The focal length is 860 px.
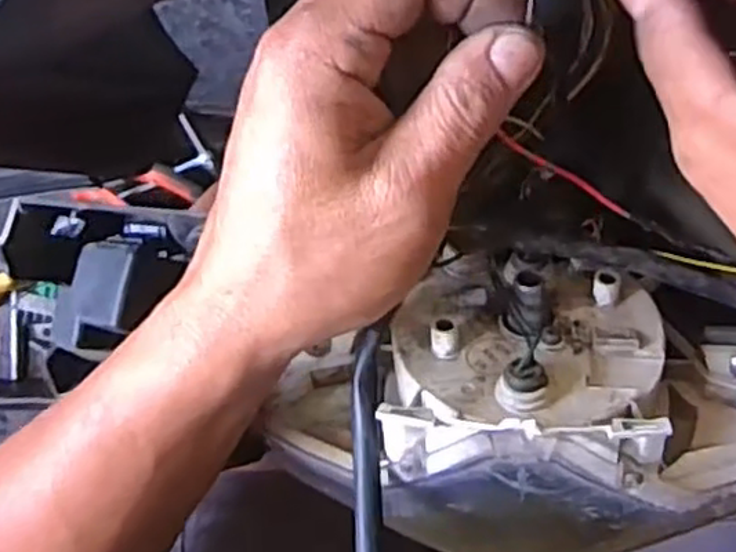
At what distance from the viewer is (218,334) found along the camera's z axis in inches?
9.95

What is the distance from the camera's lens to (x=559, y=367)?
30.4cm

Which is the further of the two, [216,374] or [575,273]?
[575,273]

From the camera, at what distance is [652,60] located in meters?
0.246

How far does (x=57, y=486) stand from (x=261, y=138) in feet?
0.421

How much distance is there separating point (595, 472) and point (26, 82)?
0.995ft

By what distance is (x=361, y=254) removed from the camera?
0.238 meters

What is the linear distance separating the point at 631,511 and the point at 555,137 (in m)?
0.182

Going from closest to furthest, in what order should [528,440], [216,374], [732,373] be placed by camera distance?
1. [528,440]
2. [216,374]
3. [732,373]

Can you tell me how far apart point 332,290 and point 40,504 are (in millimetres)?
119

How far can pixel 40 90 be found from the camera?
41.0 cm

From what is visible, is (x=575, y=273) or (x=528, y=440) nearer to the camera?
(x=528, y=440)

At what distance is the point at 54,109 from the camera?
421mm

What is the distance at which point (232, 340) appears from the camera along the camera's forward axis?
0.827ft

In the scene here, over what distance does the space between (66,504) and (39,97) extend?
20.8 cm

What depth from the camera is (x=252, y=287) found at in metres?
0.246

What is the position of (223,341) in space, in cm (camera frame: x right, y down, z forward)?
(-4.0, 1.9, 25.2)

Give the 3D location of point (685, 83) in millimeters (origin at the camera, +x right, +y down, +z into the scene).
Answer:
(92, -56, 238)

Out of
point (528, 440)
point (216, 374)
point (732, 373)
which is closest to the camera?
point (528, 440)

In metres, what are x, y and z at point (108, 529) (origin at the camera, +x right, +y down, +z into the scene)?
(-0.081, 0.081, 0.287)

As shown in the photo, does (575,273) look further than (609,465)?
Yes

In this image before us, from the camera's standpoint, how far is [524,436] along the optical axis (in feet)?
0.762

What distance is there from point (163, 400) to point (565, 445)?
117 mm
